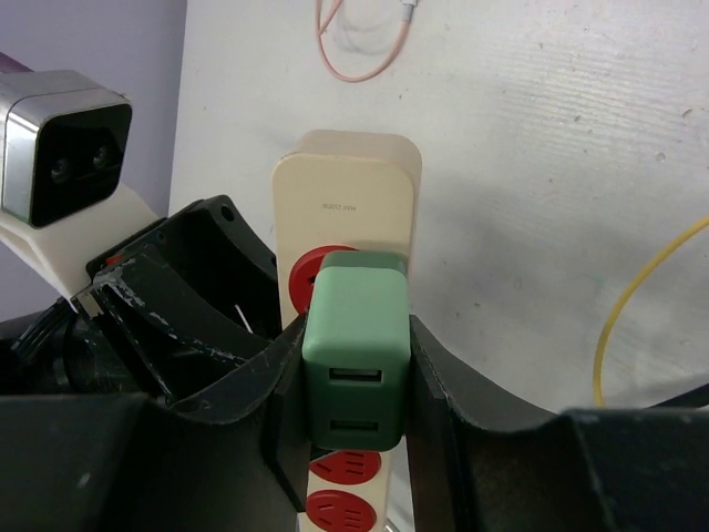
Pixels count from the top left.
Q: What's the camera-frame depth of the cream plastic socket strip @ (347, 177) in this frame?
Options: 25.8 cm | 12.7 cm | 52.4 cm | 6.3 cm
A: 12.7 cm
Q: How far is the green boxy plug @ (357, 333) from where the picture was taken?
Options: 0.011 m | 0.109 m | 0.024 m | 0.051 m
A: 0.109 m
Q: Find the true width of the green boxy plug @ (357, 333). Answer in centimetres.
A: 2.7 cm
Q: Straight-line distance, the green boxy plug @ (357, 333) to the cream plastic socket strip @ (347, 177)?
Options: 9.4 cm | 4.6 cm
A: 4.6 cm
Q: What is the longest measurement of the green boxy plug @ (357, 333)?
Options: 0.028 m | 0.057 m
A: 0.057 m
